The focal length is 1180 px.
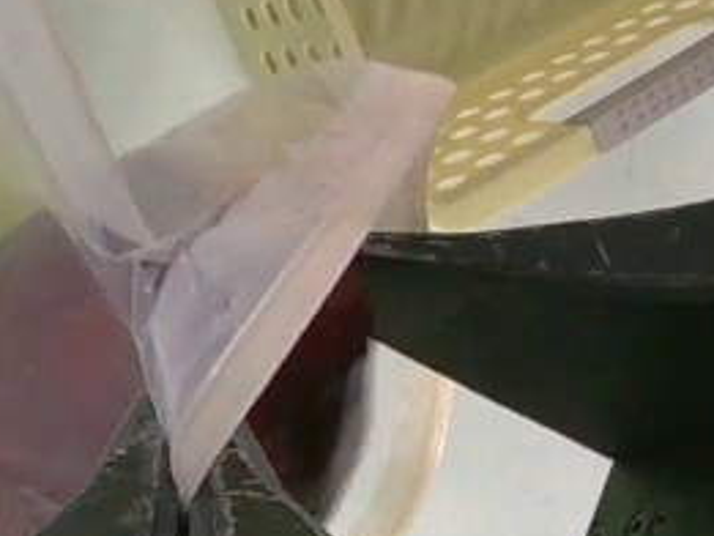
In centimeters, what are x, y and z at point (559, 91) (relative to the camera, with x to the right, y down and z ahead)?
(6.3, -5.7, 39.1)

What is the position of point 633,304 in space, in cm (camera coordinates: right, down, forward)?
(4.2, 0.6, 19.1)

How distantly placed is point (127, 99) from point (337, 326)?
6.74 inches

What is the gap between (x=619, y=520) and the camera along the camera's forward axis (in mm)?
219

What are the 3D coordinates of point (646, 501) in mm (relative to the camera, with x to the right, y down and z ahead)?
(50, 41, 214)

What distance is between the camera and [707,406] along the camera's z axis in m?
0.205

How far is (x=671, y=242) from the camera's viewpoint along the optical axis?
19.1 centimetres

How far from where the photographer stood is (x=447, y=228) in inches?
12.99

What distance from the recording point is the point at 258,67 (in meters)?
0.366

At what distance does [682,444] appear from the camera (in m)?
0.214

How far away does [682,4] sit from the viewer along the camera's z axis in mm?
433

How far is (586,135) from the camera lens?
35.3 cm

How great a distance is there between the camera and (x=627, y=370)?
0.674ft
